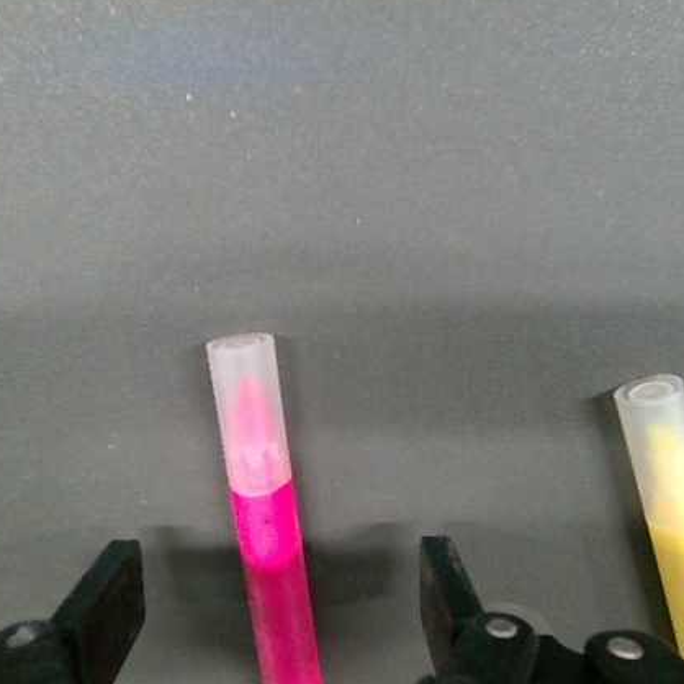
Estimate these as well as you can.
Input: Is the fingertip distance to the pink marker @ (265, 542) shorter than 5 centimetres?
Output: yes
